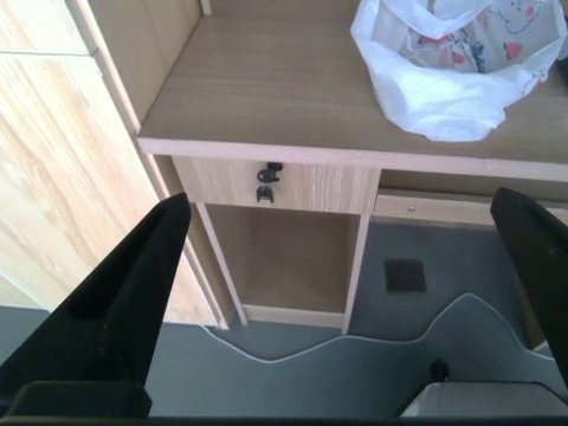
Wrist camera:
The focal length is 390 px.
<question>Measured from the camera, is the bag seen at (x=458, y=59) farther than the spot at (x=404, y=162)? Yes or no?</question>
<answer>Yes.</answer>
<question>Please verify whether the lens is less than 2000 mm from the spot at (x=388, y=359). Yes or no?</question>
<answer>Yes.</answer>
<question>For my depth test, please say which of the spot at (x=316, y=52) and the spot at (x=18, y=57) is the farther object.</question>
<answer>The spot at (x=316, y=52).</answer>
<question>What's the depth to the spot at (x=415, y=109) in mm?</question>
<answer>473 mm.</answer>
